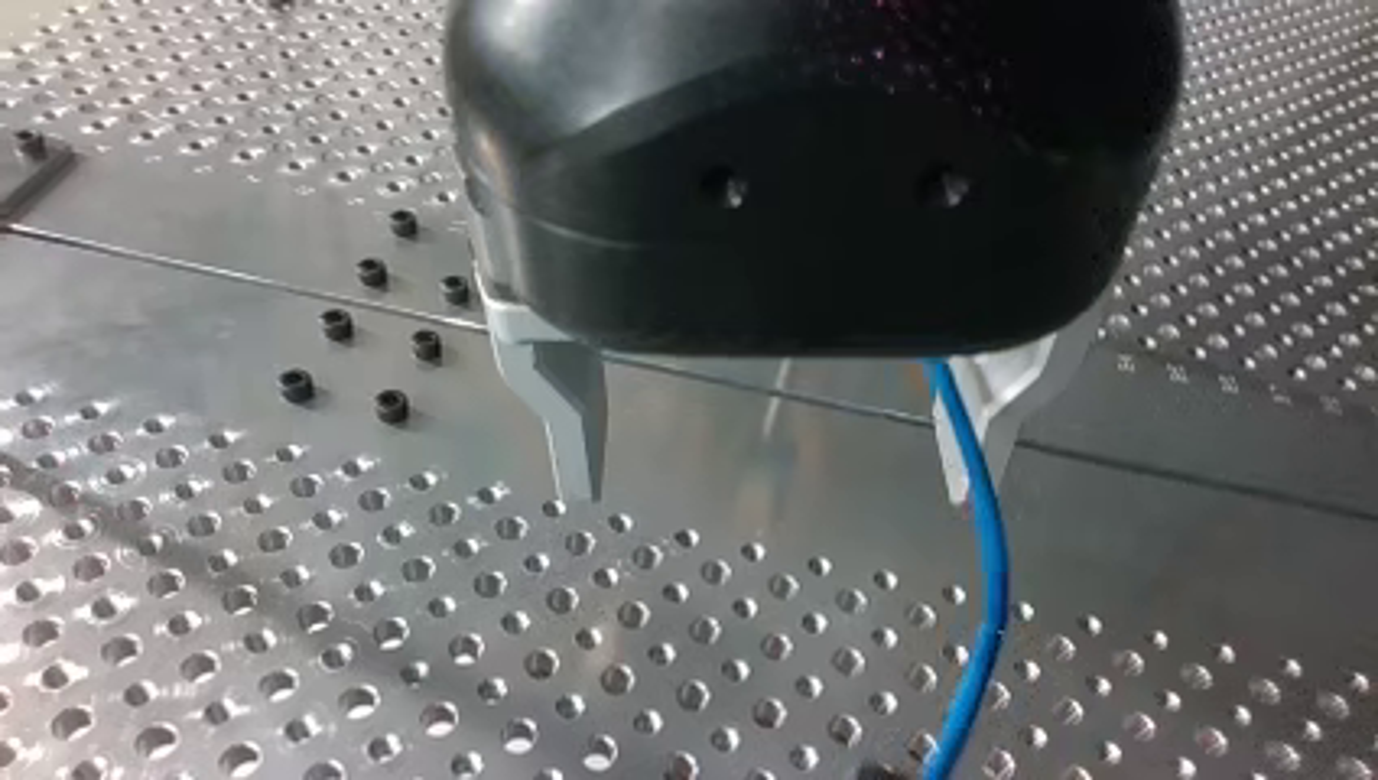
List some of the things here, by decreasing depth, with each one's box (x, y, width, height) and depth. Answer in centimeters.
- black screw: [390, 208, 29, 29]; 37.0 cm
- black screw: [13, 130, 33, 29]; 36.7 cm
- black screw: [442, 276, 29, 30]; 35.3 cm
- black screw: [358, 257, 32, 32]; 34.8 cm
- black screw: [322, 309, 32, 32]; 32.7 cm
- black screw: [413, 332, 29, 32]; 32.6 cm
- black screw: [280, 367, 35, 36]; 30.6 cm
- black screw: [374, 390, 36, 36]; 30.5 cm

